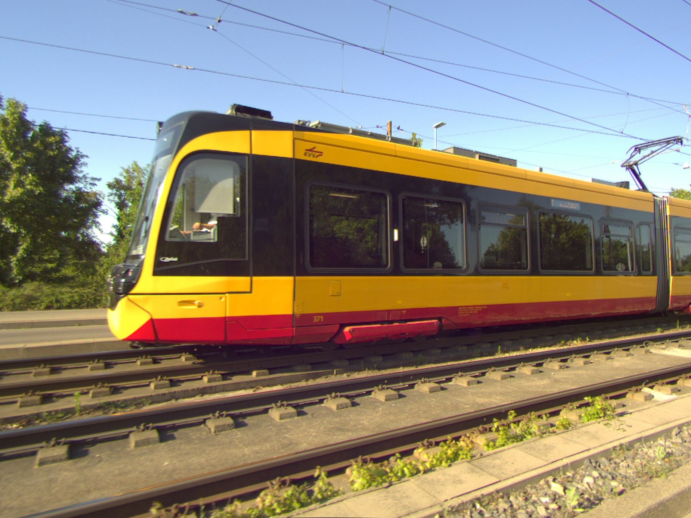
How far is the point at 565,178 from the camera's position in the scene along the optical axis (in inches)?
375

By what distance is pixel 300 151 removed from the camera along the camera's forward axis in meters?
6.13

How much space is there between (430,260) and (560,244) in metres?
7.05

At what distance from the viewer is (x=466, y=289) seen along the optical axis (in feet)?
25.4

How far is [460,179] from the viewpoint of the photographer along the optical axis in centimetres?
777

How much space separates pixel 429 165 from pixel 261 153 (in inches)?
119

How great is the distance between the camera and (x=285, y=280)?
5.94 m

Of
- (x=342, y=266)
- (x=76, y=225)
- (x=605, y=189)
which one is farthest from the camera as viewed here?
(x=76, y=225)

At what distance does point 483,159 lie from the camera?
8106 millimetres

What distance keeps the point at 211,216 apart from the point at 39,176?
1138cm

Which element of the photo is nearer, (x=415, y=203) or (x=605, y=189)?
(x=415, y=203)

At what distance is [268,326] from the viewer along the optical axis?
19.2ft

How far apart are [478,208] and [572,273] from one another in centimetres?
312

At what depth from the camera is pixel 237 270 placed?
18.9 feet

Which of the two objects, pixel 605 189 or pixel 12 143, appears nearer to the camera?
pixel 605 189

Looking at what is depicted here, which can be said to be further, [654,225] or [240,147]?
[654,225]

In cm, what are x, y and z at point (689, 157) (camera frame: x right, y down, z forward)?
(2174, -617, 2775)

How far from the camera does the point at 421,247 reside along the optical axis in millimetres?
7279

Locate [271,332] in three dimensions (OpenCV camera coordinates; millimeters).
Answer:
(-1026, 976, 5862)

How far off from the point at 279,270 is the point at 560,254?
1027 centimetres

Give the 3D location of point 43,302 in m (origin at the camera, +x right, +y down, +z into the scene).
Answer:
(-9.32, 1.29, 12.76)

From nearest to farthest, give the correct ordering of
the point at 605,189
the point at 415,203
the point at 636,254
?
the point at 415,203, the point at 605,189, the point at 636,254

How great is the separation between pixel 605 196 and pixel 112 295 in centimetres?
1459
